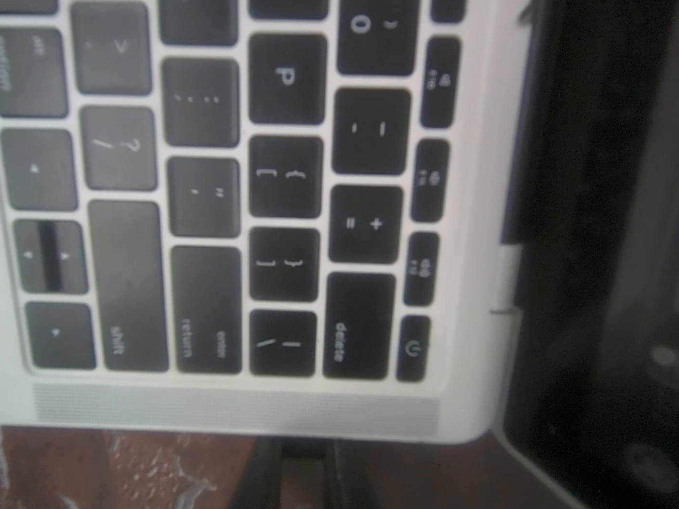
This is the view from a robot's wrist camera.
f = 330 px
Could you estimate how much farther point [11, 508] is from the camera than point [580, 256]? 2.0 cm
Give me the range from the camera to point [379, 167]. 7.4 cm
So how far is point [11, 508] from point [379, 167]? 14.8 cm
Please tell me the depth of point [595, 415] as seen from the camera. 7.0 cm
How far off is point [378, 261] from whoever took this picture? 7.9 cm
